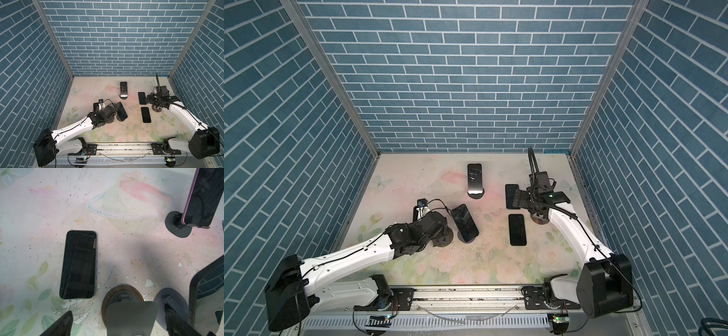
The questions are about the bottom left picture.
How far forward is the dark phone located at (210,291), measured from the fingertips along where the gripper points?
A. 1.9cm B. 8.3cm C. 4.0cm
A
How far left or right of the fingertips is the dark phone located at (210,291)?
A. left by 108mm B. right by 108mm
B
